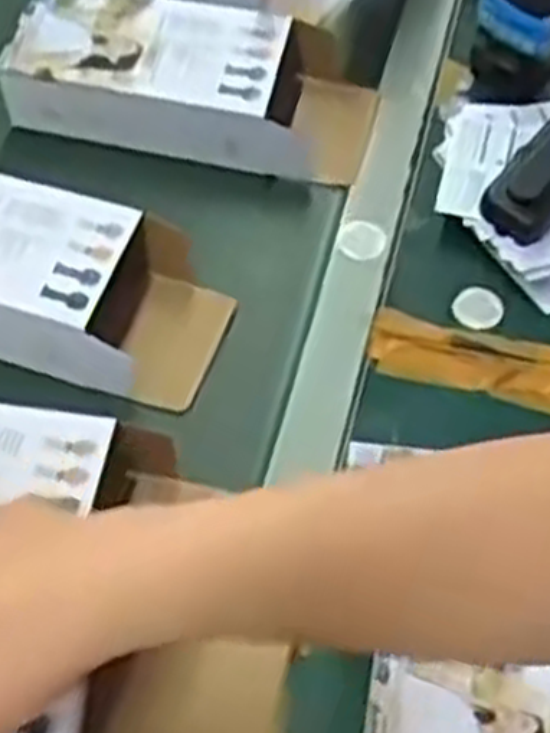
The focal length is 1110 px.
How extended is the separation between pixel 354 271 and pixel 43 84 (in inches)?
10.03

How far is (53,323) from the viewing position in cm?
71.6

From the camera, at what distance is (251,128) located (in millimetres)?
823

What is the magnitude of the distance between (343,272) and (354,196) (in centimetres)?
6.1

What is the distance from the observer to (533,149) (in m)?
0.79

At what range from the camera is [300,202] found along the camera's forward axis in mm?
859

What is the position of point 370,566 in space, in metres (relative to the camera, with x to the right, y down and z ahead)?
(0.031, 0.065, 0.358)

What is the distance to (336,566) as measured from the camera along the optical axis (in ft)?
1.17

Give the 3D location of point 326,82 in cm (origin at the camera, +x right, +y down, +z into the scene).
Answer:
(4.2, -21.3, 87.0)

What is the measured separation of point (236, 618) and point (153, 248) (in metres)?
0.45

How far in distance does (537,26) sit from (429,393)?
11.72 inches

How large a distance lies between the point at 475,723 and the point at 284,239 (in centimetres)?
44.2

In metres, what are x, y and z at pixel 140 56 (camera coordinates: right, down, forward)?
(-0.092, -0.219, 0.841)

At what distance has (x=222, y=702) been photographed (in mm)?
456

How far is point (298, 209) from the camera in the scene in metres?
0.86

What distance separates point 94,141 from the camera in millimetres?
874

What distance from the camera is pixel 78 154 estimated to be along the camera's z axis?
886 millimetres
